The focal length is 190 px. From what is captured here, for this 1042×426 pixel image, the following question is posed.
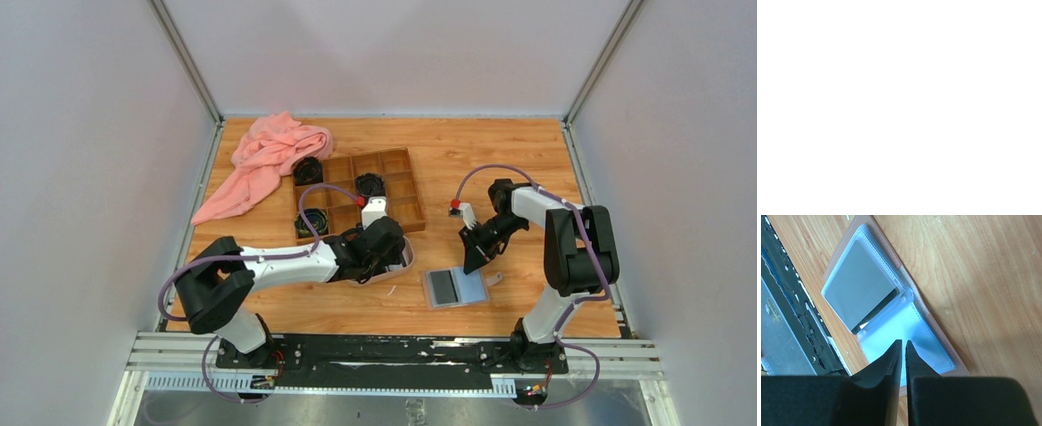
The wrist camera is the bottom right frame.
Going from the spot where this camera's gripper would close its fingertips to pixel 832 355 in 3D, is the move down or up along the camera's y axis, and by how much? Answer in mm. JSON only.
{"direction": "down", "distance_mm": 34}

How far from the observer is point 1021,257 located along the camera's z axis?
9.8 cm

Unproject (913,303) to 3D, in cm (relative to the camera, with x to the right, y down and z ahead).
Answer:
(1.0, -1.4, 14.7)

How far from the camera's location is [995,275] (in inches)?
4.31

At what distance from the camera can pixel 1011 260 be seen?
102 millimetres

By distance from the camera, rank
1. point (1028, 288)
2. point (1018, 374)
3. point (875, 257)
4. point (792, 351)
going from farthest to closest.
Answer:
point (792, 351) > point (875, 257) > point (1018, 374) > point (1028, 288)

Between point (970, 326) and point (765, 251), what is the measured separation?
1.090 ft

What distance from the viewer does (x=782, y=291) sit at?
311 mm

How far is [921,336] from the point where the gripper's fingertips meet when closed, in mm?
16

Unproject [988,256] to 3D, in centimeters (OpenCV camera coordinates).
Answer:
(5.1, -3.8, 10.8)

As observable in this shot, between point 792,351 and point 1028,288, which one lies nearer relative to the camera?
point 1028,288

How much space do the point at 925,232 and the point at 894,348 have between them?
0.264 ft

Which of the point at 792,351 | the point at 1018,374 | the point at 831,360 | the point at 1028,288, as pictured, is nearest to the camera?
the point at 1028,288

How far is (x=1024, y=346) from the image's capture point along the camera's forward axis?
0.372 feet

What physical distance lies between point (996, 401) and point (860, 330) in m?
0.17

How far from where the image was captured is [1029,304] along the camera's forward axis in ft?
0.34

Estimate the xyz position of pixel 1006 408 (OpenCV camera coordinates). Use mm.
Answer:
(17, 14, 29)

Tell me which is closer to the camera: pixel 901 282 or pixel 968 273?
pixel 968 273

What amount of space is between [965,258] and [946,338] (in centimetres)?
5.9

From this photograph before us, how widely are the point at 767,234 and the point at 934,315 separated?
0.28 meters

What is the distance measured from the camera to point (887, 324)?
6.73 inches

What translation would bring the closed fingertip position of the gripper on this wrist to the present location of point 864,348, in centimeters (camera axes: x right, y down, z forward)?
(-4.0, 1.1, 5.7)

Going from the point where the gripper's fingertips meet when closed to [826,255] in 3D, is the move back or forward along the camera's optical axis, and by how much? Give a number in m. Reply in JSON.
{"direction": "forward", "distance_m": 0.059}

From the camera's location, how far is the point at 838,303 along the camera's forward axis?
197 mm

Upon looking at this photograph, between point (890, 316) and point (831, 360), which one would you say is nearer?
point (890, 316)

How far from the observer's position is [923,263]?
13.7 cm
